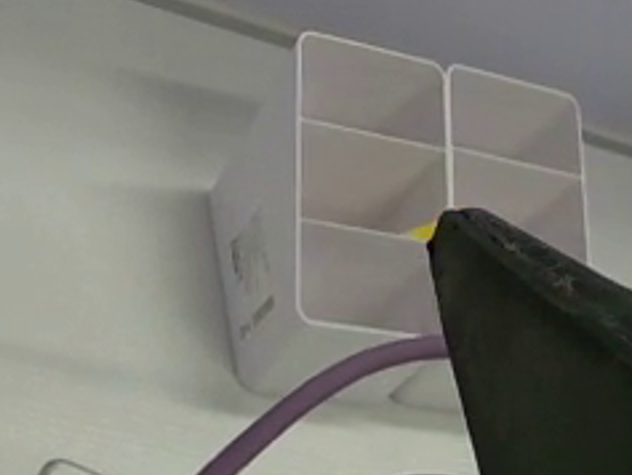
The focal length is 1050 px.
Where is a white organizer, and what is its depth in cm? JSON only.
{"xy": [372, 140], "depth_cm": 56.3}
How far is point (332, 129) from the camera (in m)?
0.56
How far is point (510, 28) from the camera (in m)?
0.83
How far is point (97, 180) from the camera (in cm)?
62.4
